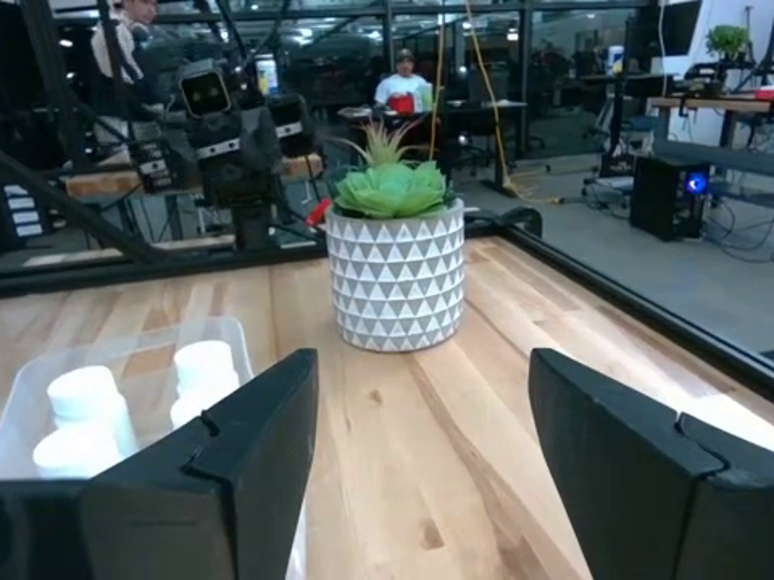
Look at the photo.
**Is the tool tip left of the bottle at pixel (86, 397)?**
no

**What distance along the pointing axis separates the jaws from the bottle at pixel (86, 397)?**
The gripper's remaining advance to be level with the bottle at pixel (86, 397) is 14.5 centimeters.

